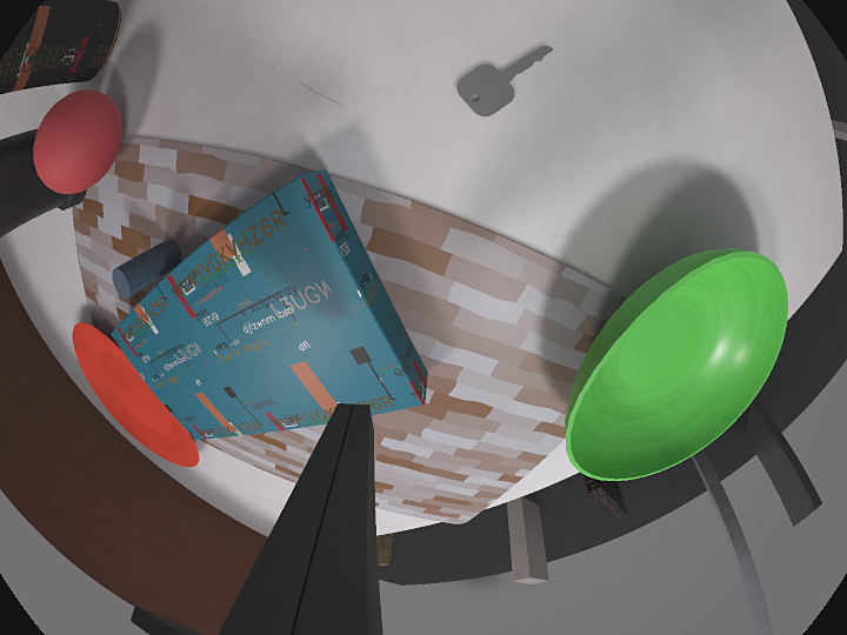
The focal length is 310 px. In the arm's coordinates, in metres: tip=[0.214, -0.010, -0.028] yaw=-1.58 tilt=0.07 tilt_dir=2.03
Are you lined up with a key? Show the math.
Key: pixel (494, 84)
Where the gripper would land: (377, 349)
Error right in the image ≈ 0.055 m
Error up in the image ≈ 0.129 m
Image right, in the arm's axes = (cos(yaw), sin(yaw)) = (cos(-1.58), sin(-1.58)) = (-0.009, -1.000)
Image up, in the arm's axes = (-sin(yaw), cos(yaw)) = (1.000, -0.009)
Move = error right · image right + error up · image up = 0.055 · (-0.009, -1.000) + 0.129 · (1.000, -0.009) = (0.129, -0.056) m
Target = tip + move = (0.214, -0.010) + (0.129, -0.056) = (0.343, -0.066) m
Length of the move = √(0.129² + (-0.056)²) = 0.141 m
Lined up (within 0.02 m)? 0.141 ≥ 0.02, so no
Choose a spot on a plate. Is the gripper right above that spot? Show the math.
Plate: pixel (131, 398)
Where the gripper would land: (377, 349)
Error right in the image ≈ -0.372 m
Error up in the image ≈ -0.135 m
Image right, in the arm's axes = (cos(yaw), sin(yaw)) = (cos(-1.58), sin(-1.58)) = (-0.009, -1.000)
Image up, in the arm's axes = (-sin(yaw), cos(yaw)) = (1.000, -0.009)
Move = error right · image right + error up · image up = -0.372 · (-0.009, -1.000) + (-0.135) · (1.000, -0.009) = (-0.132, 0.373) m
Target = tip + move = (0.214, -0.010) + (-0.132, 0.373) = (0.082, 0.363) m
Length of the move = √((-0.132)² + 0.373²) = 0.396 m
Lined up (within 0.02 m)? 0.396 ≥ 0.02, so no
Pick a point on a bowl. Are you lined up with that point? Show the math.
Bowl: pixel (677, 365)
Where the gripper would land: (377, 349)
Error right in the image ≈ 0.217 m
Error up in the image ≈ -0.032 m
Image right, in the arm's axes = (cos(yaw), sin(yaw)) = (cos(-1.58), sin(-1.58)) = (-0.009, -1.000)
Image up, in the arm's axes = (-sin(yaw), cos(yaw)) = (1.000, -0.009)
Move = error right · image right + error up · image up = 0.217 · (-0.009, -1.000) + (-0.032) · (1.000, -0.009) = (-0.034, -0.217) m
Target = tip + move = (0.214, -0.010) + (-0.034, -0.217) = (0.180, -0.227) m
Length of the move = √((-0.034)² + (-0.217)²) = 0.220 m
Lined up (within 0.02 m)? 0.220 ≥ 0.02, so no
